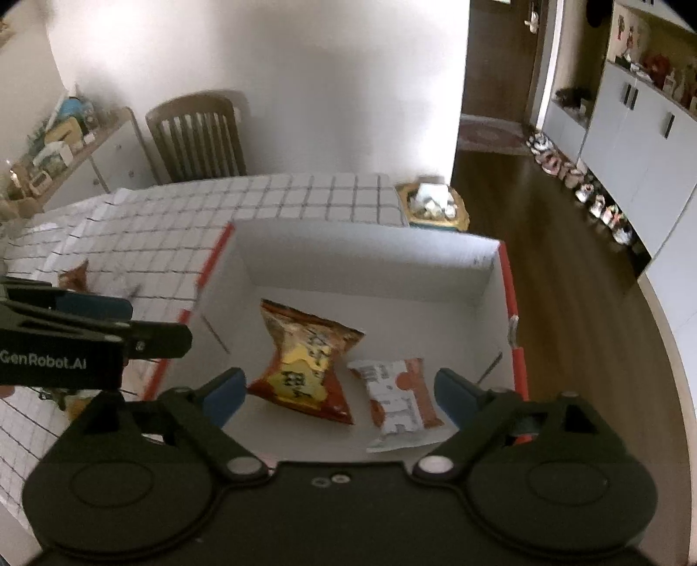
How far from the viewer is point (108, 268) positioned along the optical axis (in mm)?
459

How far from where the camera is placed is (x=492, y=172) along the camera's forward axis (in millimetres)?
1859

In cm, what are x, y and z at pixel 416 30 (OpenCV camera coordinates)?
(23.7, -85.4, 75.8)

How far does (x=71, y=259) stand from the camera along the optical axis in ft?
1.597

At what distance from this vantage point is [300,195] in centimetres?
52.0

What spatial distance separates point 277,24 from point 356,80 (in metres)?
0.344

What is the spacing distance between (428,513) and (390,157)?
1291 millimetres

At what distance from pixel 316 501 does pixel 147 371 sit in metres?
0.381

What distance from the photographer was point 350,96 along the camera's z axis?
0.986 m

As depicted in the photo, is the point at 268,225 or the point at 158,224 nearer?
the point at 268,225

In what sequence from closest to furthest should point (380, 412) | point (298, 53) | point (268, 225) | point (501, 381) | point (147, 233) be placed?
1. point (501, 381)
2. point (380, 412)
3. point (268, 225)
4. point (147, 233)
5. point (298, 53)

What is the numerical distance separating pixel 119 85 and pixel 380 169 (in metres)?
1.176

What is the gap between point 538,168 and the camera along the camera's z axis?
191.9cm

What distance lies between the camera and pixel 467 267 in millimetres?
318

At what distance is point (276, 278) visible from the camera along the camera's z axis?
387mm

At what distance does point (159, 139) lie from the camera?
42.27 inches

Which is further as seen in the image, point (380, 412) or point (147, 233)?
point (147, 233)

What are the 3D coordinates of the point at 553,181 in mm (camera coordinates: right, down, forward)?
(1485, -807, 1822)

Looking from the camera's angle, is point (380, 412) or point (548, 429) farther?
point (380, 412)

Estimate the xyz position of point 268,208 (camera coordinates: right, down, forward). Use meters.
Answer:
(-0.120, -0.144, 0.506)

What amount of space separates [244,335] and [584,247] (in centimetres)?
185.1

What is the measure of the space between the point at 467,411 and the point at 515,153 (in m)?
2.582

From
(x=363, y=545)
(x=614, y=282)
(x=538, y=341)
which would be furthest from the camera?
(x=614, y=282)
